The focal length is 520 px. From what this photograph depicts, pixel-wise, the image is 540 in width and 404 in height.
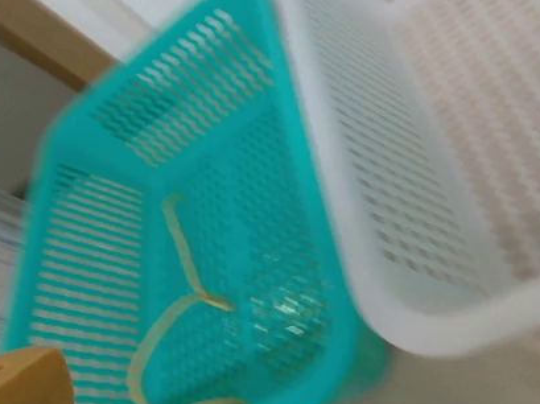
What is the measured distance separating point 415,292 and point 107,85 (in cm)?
36.8

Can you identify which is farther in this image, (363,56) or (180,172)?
(180,172)

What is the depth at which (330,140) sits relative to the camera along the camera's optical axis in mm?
252

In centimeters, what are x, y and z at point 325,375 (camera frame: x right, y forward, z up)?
(2.1, 19.4, -6.5)

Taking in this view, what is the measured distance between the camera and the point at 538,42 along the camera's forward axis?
0.312 meters

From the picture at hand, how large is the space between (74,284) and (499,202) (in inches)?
12.62

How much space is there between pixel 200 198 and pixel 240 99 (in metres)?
0.099

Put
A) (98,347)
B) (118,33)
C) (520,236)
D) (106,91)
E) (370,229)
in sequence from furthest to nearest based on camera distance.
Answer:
(118,33), (106,91), (98,347), (520,236), (370,229)

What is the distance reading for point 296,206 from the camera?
0.391 metres

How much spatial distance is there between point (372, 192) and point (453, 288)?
2.28 inches

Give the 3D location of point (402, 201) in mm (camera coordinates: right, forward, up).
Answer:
(67, 258, 0)

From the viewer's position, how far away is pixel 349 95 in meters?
0.296

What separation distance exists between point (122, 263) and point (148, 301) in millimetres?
41

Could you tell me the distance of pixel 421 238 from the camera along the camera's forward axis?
0.802 feet

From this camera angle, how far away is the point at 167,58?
0.456 meters

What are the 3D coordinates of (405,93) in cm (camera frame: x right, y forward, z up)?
(9.7, 35.6, 7.7)

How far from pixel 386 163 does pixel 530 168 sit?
86 mm

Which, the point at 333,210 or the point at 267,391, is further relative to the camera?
the point at 267,391

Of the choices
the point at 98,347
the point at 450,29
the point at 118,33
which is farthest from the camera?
the point at 118,33

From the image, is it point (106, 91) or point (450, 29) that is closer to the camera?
point (450, 29)

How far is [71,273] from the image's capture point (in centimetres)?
42.5

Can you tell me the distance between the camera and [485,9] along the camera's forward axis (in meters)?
0.353

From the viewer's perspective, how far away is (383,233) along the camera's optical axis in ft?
0.738
